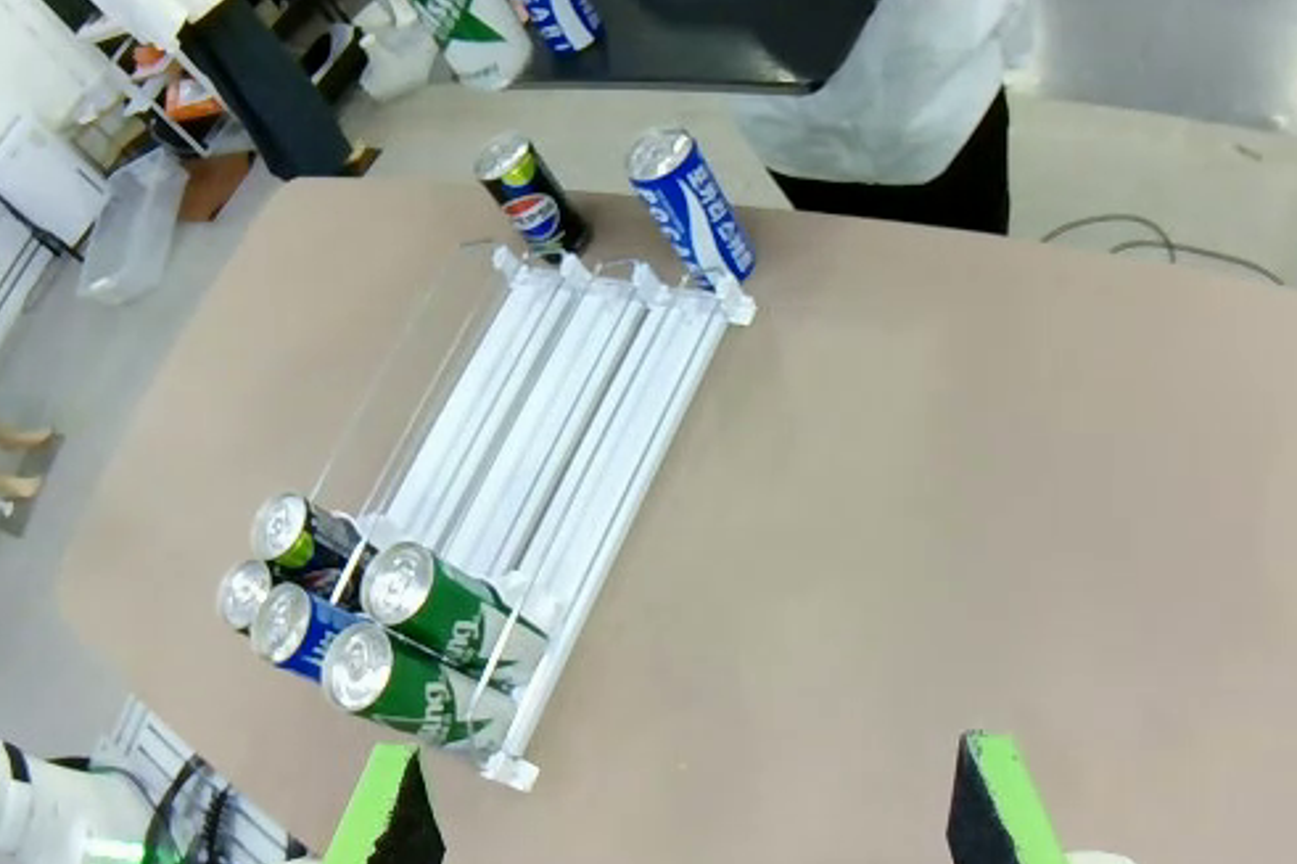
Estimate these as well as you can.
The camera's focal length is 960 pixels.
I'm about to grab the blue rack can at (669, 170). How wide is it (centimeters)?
~5.1 centimeters
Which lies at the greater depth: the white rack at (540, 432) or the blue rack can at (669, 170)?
The white rack
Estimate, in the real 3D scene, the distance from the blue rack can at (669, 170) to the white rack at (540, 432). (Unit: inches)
~8.7 inches
